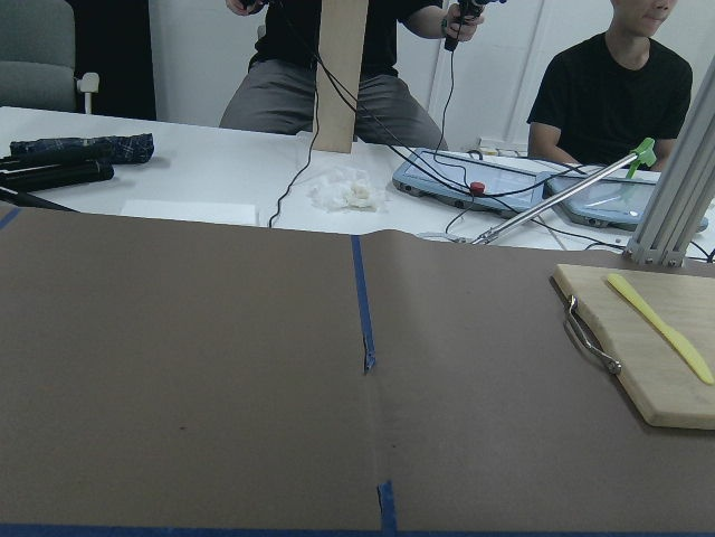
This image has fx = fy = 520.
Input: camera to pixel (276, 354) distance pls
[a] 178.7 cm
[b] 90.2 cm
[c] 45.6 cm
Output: c
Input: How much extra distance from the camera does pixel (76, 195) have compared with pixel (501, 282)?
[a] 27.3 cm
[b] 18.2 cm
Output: a
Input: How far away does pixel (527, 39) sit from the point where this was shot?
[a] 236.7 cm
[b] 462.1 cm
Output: a
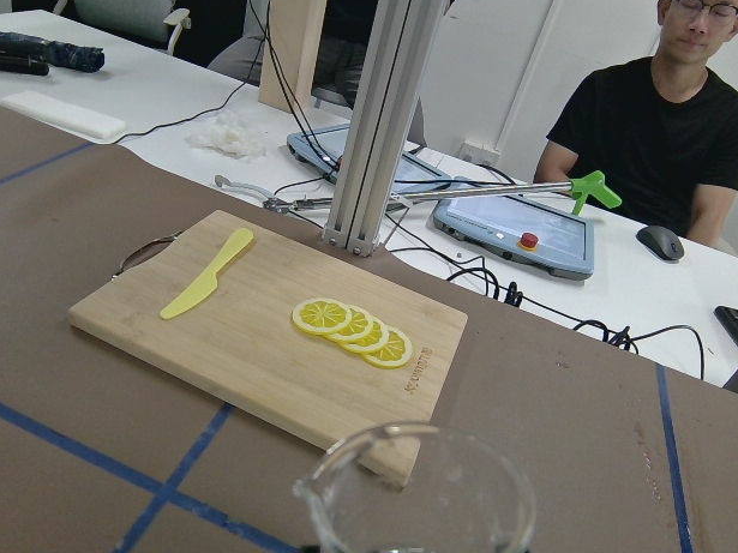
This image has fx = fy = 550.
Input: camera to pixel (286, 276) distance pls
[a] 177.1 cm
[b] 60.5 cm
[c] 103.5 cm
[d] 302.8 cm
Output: b
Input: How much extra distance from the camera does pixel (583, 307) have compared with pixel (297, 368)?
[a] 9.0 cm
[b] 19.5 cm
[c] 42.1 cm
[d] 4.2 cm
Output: c
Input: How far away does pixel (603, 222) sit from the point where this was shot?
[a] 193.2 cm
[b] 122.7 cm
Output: b
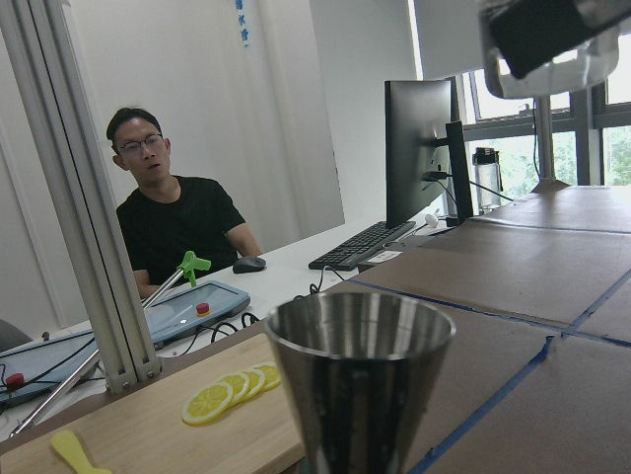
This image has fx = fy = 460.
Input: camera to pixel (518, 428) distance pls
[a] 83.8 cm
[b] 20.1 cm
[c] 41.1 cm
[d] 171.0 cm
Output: c
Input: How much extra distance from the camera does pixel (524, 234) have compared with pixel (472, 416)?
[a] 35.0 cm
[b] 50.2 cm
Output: b
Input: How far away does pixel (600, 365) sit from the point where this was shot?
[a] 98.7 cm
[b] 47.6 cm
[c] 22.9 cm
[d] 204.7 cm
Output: b
